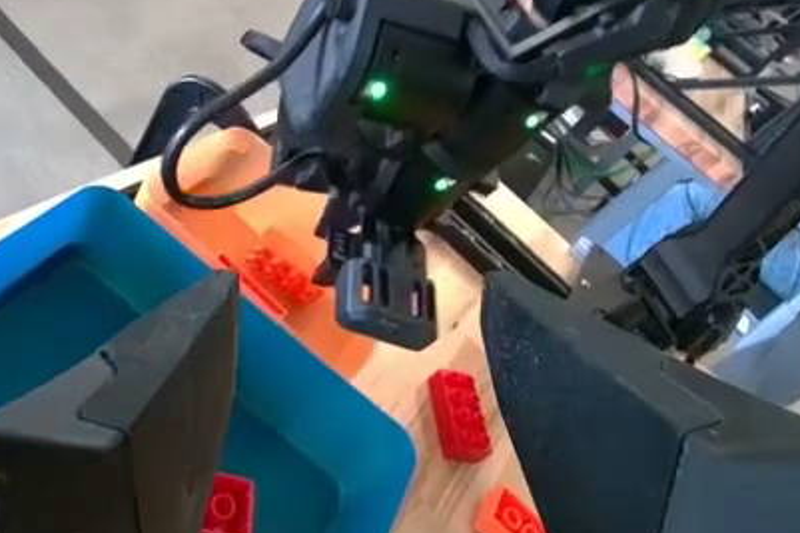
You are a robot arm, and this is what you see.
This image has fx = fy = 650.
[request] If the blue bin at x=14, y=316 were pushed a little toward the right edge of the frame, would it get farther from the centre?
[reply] no
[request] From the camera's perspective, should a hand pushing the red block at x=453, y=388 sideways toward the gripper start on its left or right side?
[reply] right
